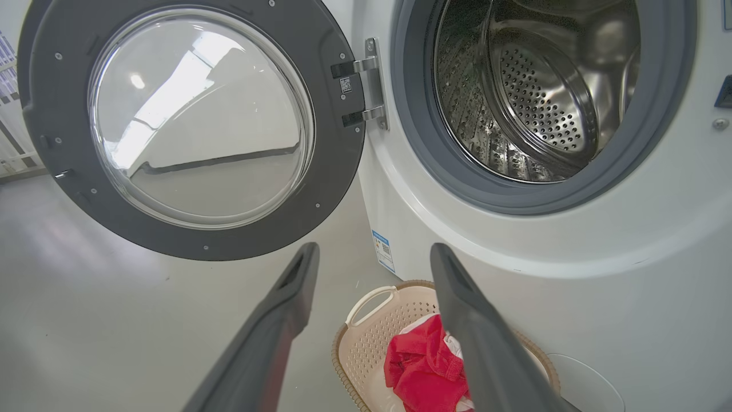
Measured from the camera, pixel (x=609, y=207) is 26.1 cm away.
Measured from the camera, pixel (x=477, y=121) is 57.4 cm away.
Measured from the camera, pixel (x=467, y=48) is 53.8 cm away.
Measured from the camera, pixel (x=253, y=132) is 39.7 cm away.
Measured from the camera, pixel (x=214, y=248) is 47.3 cm away.
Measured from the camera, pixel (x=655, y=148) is 21.5 cm away.
